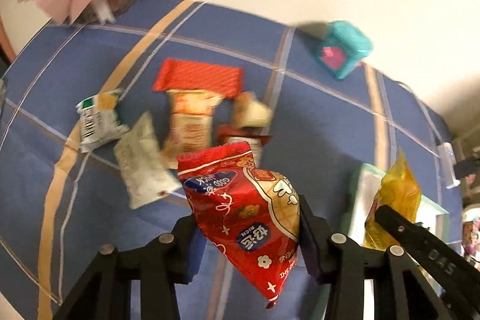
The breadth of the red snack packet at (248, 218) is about 0.048 m.
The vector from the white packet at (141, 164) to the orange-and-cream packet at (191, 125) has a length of 0.064 m.
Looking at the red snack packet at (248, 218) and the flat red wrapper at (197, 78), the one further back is the flat red wrapper.
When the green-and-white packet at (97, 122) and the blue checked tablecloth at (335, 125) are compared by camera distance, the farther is the blue checked tablecloth.
